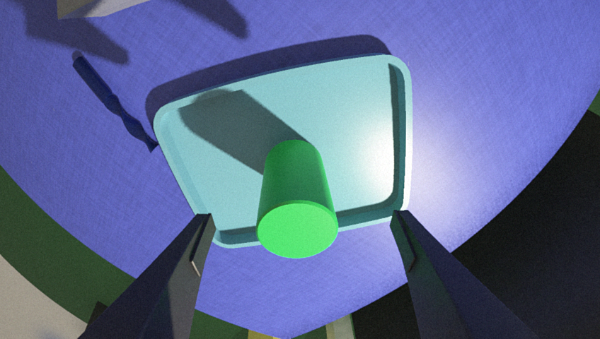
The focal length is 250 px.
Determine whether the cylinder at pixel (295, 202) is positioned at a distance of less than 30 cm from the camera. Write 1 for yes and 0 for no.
1
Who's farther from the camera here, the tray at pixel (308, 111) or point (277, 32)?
The tray at pixel (308, 111) is further away.
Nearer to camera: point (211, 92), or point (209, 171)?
Point (211, 92) is in front.
